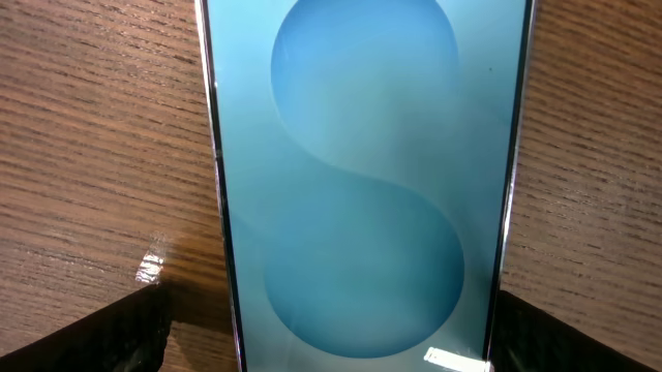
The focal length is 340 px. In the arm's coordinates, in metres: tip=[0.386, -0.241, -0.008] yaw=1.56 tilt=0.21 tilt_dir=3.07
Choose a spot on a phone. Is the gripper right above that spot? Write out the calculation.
Phone: at (361, 186)
Going straight down, the gripper lands at: (328, 305)
Gap right in the picture ≈ 0.009 m
Gap up in the picture ≈ 0.036 m
Picture right, in the arm's axes = (cos(yaw), sin(yaw)) = (cos(1.56), sin(1.56)) = (0.011, 1.000)
Picture up, in the arm's axes = (-sin(yaw), cos(yaw)) = (-1.000, 0.011)
Move = gap right × picture right + gap up × picture up = 0.009 × (0.011, 1.000) + 0.036 × (-1.000, 0.011) = (-0.036, 0.009) m
Goal = tip + move = (0.386, -0.241) + (-0.036, 0.009) = (0.350, -0.232) m
Length of the move = √((-0.036)² + 0.009²) = 0.037 m
Lined up (within 0.02 m)? 0.037 ≥ 0.02, so no
